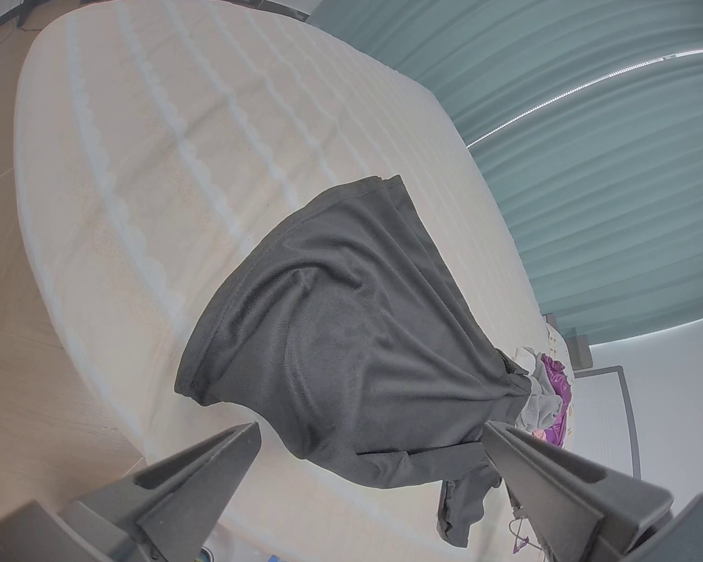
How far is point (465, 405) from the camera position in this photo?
13.08 inches

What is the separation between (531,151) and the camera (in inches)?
44.02

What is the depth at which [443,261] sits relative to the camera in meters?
0.40

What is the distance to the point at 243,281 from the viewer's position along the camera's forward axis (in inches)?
6.96

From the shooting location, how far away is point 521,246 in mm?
1387

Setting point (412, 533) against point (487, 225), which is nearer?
point (412, 533)

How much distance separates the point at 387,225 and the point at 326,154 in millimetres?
123

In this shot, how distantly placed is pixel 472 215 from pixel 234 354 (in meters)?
0.73

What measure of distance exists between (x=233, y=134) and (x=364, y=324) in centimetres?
23.9

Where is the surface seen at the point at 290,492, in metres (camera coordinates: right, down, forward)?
(-0.052, 0.164, 0.146)

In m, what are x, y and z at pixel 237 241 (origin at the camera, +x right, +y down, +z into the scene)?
(-0.094, -0.034, 0.193)

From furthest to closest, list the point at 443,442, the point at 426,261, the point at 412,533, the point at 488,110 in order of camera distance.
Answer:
the point at 488,110 → the point at 426,261 → the point at 443,442 → the point at 412,533

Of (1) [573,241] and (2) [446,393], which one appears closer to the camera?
(2) [446,393]

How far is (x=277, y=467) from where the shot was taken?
14.9 cm

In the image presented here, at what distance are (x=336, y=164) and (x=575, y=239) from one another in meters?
1.64

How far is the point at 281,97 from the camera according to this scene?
285 mm

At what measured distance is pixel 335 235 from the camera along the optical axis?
249 mm

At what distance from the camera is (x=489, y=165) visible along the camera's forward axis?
51.25 inches

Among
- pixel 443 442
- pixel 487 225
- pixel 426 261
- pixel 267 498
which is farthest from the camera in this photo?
pixel 487 225

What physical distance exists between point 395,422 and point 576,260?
171.6 cm

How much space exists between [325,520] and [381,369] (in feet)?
0.51

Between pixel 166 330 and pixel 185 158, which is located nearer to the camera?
pixel 166 330

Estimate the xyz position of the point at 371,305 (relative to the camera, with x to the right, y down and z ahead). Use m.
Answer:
(0.022, 0.026, 0.259)
